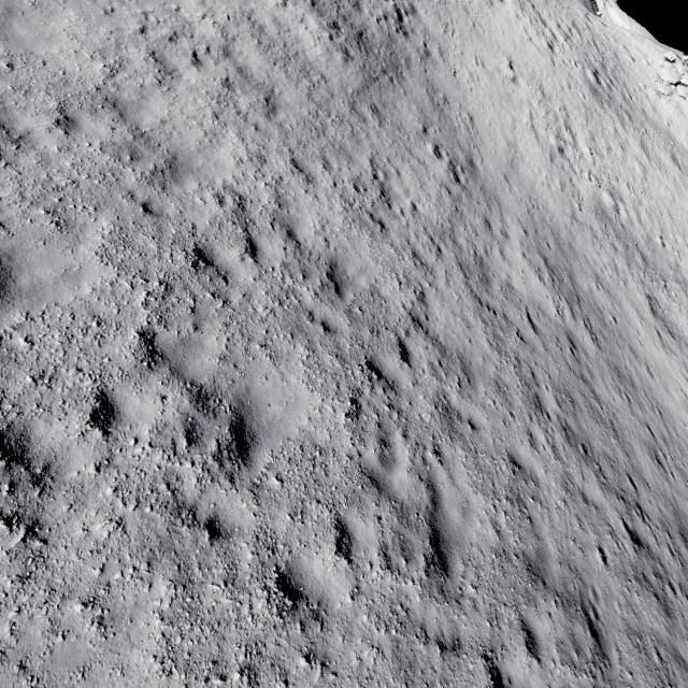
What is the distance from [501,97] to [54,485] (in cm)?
2288

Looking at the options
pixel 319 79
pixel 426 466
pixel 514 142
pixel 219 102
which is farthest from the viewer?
pixel 514 142

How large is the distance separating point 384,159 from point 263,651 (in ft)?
40.2

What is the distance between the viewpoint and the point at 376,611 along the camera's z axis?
17.5ft

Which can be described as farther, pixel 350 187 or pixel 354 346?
pixel 350 187

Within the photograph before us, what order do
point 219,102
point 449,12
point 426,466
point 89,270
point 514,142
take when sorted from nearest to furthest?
1. point 89,270
2. point 426,466
3. point 219,102
4. point 514,142
5. point 449,12

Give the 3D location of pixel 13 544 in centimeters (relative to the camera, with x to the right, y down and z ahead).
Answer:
(-379, 230, 394)

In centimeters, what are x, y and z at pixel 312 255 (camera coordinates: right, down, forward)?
(-74, -208, 807)

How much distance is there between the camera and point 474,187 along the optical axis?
1321 cm

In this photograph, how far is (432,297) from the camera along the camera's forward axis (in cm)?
945

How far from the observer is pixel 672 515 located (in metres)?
10.1

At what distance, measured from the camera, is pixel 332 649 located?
15.9ft

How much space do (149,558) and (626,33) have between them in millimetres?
51485

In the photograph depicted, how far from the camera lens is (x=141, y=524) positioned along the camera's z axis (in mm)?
4527

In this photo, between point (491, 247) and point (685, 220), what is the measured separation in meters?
20.5

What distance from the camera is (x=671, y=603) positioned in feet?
27.5

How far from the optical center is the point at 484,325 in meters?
10.0

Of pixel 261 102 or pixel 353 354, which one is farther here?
pixel 261 102

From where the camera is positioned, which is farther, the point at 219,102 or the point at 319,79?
the point at 319,79

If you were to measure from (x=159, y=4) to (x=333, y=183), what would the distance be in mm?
6489

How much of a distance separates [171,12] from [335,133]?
519 centimetres

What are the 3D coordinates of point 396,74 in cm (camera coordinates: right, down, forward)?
(205, -1060, 1354)

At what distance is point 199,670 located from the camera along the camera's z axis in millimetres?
4152
